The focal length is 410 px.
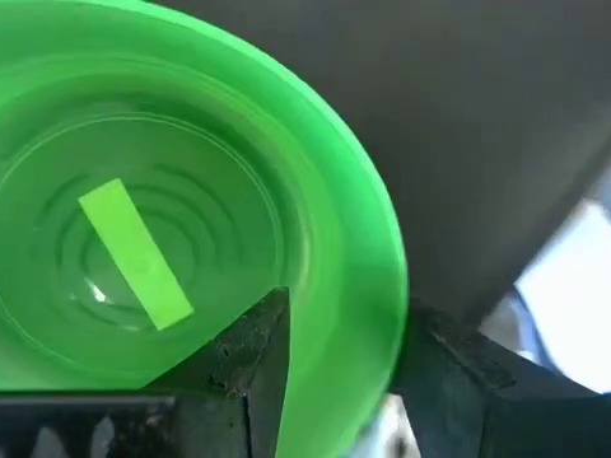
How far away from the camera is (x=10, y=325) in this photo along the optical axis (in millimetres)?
125

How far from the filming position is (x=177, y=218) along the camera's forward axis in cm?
13.3

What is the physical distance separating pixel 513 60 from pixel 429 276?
0.08 metres

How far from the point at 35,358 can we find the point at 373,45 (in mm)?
141

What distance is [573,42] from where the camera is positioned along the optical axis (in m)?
0.14

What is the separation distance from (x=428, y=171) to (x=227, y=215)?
69 mm

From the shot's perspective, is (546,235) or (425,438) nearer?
(425,438)

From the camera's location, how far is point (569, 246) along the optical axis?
0.17m

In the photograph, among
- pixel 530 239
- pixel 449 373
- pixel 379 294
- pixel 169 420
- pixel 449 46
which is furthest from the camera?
pixel 530 239

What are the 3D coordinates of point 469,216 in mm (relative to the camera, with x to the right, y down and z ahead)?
(60, -4, 151)

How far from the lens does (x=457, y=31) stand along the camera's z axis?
0.12 m

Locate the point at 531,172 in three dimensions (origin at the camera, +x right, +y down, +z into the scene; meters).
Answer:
(0.083, -0.021, 0.151)

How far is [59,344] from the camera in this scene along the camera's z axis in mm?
130

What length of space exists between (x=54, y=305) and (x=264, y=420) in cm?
9.5

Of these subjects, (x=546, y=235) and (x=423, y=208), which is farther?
(x=546, y=235)

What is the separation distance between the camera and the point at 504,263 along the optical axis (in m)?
0.16

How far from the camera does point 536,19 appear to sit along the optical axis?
0.13 meters

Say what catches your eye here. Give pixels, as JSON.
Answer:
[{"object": "green bowl", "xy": [133, 218]}]
